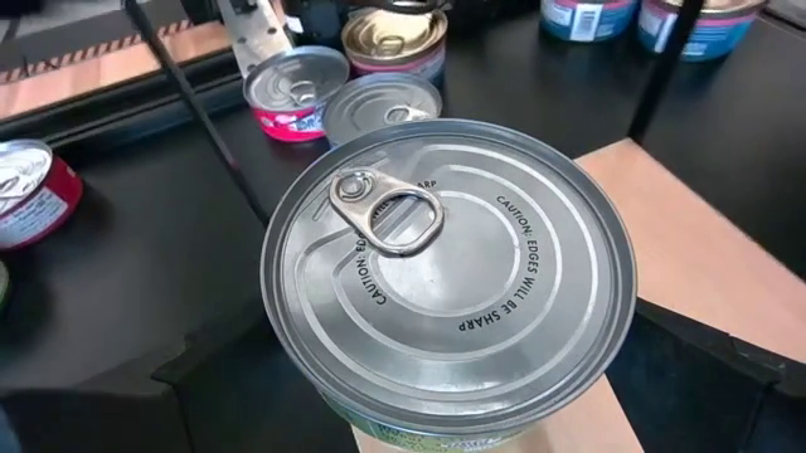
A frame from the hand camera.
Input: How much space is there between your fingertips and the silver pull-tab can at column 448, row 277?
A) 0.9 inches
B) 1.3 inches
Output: A
